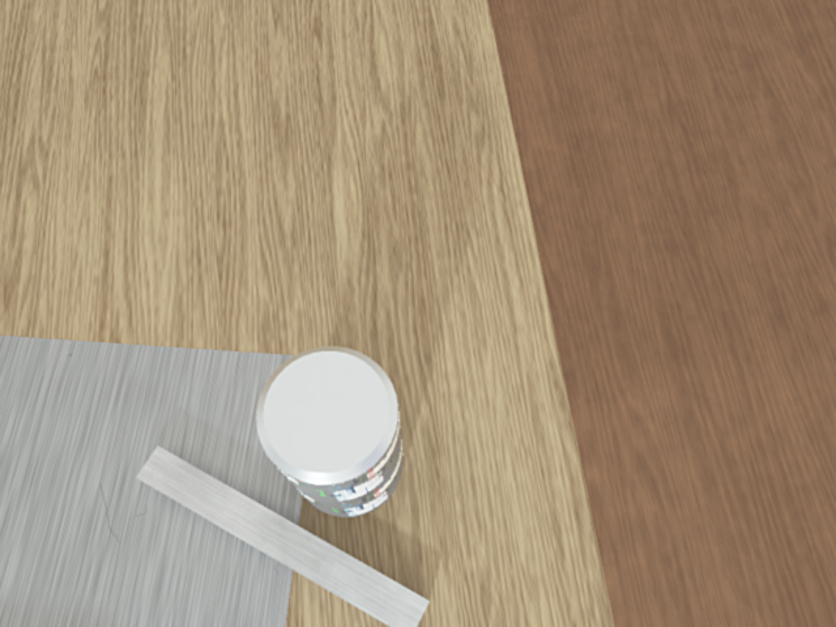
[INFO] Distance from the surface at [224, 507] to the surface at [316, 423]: 12.8 centimetres
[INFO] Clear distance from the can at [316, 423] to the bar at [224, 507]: 1.4 centimetres
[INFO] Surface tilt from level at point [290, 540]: 0 deg
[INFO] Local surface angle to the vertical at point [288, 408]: 90 deg
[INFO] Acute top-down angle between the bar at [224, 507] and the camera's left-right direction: 28 deg
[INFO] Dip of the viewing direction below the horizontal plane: 67 deg
